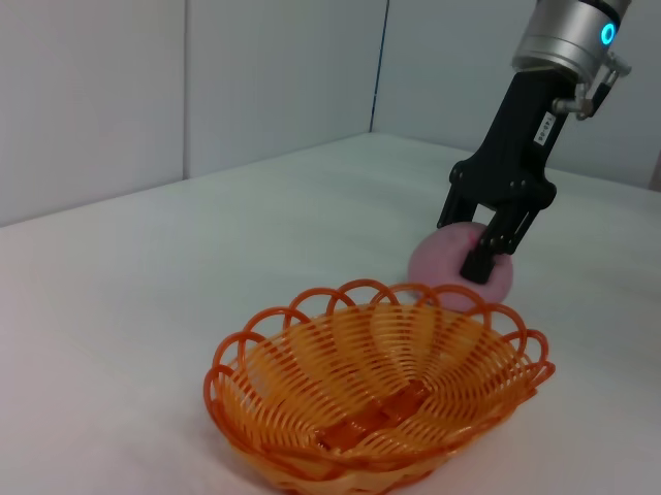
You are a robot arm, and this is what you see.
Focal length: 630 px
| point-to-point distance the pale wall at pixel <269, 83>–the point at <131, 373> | 42 cm |
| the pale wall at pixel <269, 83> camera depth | 65 cm |
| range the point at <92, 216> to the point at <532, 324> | 34 cm |
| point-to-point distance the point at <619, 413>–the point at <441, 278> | 13 cm |
